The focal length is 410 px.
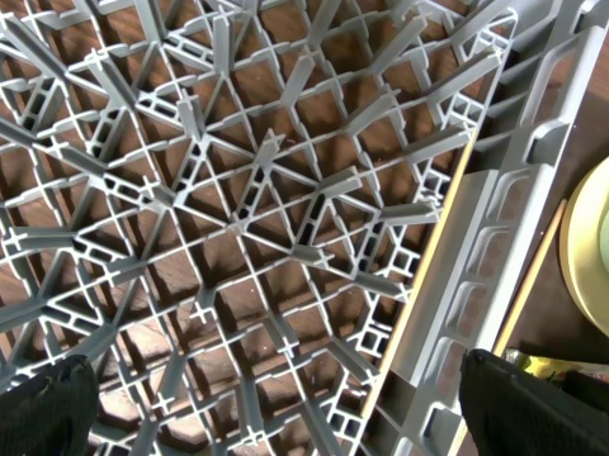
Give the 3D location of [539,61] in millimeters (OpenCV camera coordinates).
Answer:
(170, -121, 310)

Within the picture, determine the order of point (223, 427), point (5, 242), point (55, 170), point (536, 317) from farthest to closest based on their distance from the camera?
point (536, 317) → point (223, 427) → point (55, 170) → point (5, 242)

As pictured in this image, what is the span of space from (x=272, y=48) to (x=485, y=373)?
0.28 metres

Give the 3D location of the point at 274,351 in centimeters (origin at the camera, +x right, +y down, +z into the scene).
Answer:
(-2.4, 9.6, 32.0)

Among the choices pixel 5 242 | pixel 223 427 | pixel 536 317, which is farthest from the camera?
pixel 536 317

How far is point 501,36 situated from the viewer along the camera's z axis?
0.35 metres

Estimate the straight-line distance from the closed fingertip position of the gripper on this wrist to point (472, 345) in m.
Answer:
0.19

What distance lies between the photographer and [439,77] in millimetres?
348

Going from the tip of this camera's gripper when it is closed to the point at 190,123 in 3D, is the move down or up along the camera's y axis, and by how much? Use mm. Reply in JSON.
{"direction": "up", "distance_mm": 102}

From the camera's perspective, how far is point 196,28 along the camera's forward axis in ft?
0.99

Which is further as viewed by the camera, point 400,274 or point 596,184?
point 596,184

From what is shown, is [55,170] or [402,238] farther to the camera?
[402,238]

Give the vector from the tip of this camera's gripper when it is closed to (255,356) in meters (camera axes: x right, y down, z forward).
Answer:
(-0.030, 0.066, 0.223)

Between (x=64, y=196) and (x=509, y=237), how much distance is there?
303 millimetres

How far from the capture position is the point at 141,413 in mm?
293

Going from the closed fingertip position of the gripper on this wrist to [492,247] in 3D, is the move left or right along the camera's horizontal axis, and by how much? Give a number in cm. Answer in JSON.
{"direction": "right", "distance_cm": 13.0}

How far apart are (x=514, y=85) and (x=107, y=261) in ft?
1.12

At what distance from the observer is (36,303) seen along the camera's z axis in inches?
10.49

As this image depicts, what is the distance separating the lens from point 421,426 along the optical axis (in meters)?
0.26

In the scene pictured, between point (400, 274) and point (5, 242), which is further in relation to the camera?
point (400, 274)

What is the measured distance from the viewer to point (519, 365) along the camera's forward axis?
1.169 feet

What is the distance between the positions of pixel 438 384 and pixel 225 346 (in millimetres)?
152

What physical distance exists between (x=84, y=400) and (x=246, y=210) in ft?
0.74

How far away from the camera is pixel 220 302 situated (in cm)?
31.3

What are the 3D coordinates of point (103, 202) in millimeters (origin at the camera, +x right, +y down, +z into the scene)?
(-148, -19, 293)

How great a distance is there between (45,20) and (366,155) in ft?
0.83

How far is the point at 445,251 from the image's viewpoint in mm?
315
